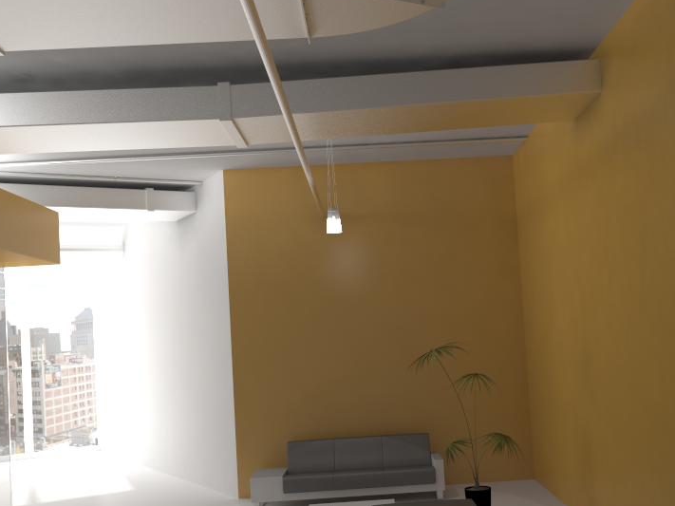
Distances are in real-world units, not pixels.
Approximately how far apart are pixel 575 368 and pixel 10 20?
20.3ft

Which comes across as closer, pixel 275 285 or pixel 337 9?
pixel 337 9

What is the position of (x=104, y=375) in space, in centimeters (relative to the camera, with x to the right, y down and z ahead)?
(-488, 258, 1798)

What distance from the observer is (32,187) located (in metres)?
11.8

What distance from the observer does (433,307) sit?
11541 millimetres

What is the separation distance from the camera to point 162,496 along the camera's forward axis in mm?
12012

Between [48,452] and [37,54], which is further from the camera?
[48,452]

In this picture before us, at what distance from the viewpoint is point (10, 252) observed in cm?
998

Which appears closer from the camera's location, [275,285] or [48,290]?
[275,285]

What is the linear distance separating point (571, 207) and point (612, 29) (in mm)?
2127

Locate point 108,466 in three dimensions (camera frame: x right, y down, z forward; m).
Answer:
(-4.20, 3.94, 15.66)

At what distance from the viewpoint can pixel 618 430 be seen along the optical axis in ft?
23.8

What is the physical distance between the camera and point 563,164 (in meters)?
8.84

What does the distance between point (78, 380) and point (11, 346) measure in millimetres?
1516

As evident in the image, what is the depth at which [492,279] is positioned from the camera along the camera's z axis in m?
11.6

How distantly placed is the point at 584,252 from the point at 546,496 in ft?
11.5

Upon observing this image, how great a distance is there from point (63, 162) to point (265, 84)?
4.36 m

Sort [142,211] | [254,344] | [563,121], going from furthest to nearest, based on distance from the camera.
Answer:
[142,211]
[254,344]
[563,121]

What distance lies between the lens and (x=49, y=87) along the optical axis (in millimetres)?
7971

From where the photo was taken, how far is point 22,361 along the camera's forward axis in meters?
17.9

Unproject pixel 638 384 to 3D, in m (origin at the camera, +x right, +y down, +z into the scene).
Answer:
(2.45, 1.07, 6.66)

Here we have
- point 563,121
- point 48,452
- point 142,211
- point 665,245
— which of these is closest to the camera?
point 665,245

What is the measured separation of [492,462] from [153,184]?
6.32 metres
